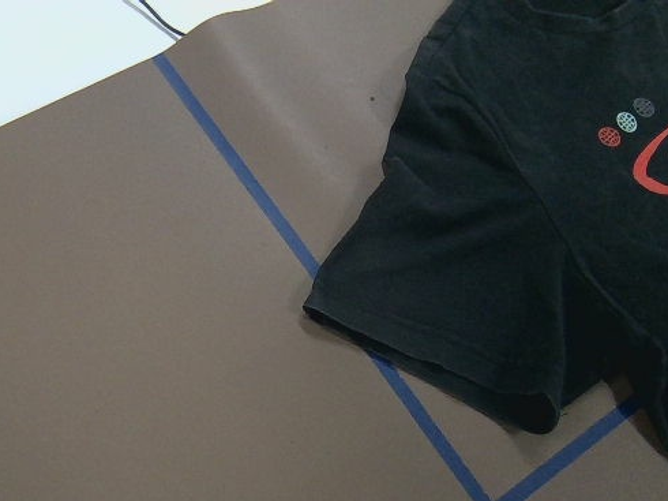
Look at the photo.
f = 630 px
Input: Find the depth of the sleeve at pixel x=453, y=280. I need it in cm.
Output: It's 43.6 centimetres away.
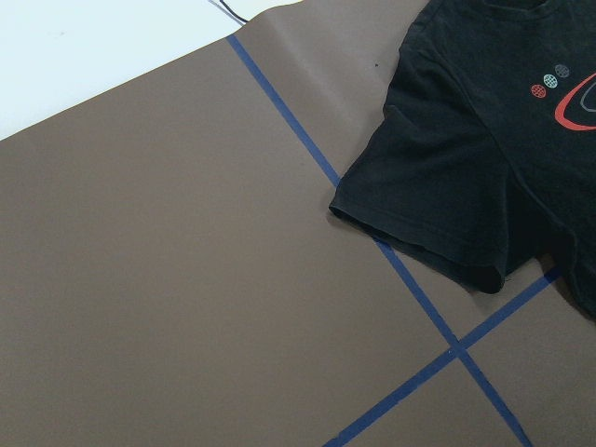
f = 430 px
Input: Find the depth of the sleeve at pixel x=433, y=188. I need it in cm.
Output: It's 43.7 centimetres away.
